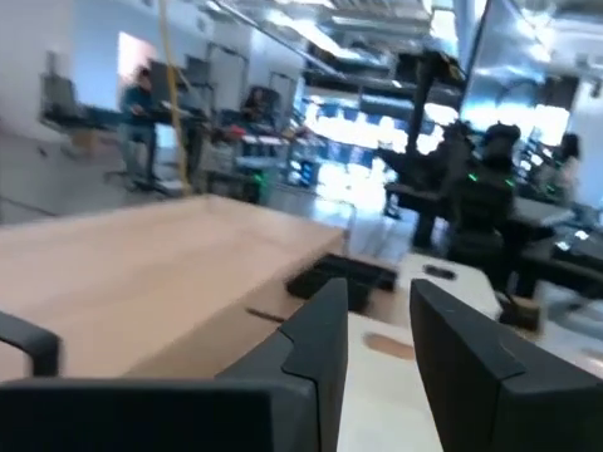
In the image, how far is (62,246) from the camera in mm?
302

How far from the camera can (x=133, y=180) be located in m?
4.94

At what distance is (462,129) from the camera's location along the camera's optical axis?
0.61 meters

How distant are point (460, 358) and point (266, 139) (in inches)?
211.08

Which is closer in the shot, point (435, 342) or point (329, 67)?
point (435, 342)

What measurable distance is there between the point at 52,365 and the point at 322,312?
0.10 meters

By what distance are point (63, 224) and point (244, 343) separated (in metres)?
0.24

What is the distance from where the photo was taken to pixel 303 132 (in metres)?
5.21

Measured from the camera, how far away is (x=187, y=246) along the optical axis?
1.134ft

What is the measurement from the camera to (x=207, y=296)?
26.0 cm

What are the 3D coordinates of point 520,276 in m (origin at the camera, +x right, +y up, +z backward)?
(0.521, -0.121, -0.919)

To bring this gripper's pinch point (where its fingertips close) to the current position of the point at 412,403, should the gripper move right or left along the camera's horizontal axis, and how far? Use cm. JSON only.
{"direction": "right", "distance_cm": 9.4}

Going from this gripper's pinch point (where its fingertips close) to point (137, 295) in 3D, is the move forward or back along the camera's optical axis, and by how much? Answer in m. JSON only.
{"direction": "forward", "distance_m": 0.138}

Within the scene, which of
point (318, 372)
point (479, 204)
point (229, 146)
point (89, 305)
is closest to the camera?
point (318, 372)

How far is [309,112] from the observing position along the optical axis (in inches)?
202.39

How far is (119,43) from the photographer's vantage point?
5.38 m

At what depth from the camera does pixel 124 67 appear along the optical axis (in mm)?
5440

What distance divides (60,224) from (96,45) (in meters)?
5.96

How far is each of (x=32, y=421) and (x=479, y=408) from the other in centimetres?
5.8

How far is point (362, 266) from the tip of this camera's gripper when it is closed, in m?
0.68

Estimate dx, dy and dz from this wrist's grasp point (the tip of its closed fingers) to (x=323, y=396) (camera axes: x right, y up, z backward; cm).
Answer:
(-1.6, -0.9, 3.9)

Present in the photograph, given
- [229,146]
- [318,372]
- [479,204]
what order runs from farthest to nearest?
[229,146]
[479,204]
[318,372]

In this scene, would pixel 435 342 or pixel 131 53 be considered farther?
pixel 131 53

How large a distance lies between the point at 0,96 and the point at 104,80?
1.18 metres

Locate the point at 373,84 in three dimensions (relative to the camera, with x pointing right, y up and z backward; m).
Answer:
(0.922, 1.793, -5.104)

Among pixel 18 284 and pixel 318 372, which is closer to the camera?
pixel 318 372

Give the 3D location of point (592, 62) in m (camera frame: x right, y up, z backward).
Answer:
(2.805, 1.587, -3.667)
